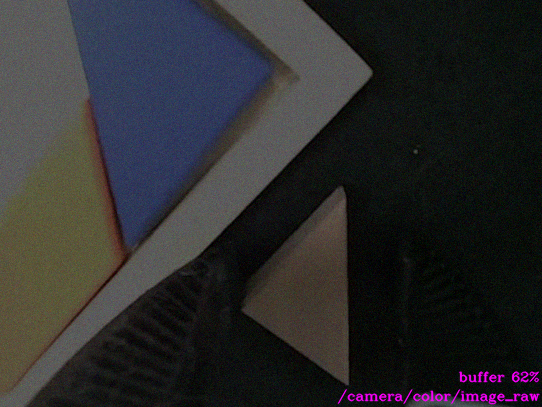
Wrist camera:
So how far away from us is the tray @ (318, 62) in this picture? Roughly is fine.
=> ~100 mm.
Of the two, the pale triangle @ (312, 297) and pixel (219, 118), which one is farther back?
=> The pale triangle @ (312, 297).
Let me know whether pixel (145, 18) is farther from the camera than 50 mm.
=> Yes.
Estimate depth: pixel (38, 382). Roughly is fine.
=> ~128 mm.
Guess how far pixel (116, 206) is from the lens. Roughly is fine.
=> ~110 mm.
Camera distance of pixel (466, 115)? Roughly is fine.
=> ~111 mm.
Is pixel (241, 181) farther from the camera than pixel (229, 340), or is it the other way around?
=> Pixel (229, 340).
